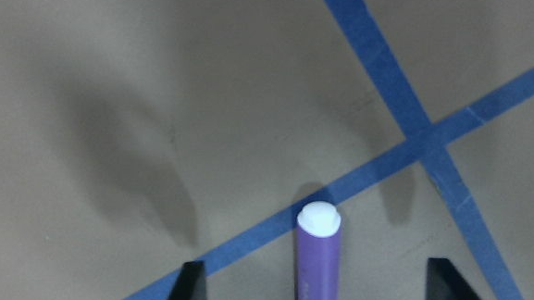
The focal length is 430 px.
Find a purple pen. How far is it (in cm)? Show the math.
Position in the image: (318, 218)
Edges: (298, 271), (338, 271)
Apparent size = 338 − 298 = 40 px
Real size ≈ 1.5 cm
Depth = focal length × real size / apparent size = 430 × 1.5 / 40 = 16.1 cm
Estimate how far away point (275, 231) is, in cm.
16.2
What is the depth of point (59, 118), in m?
0.137
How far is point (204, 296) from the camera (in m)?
0.146
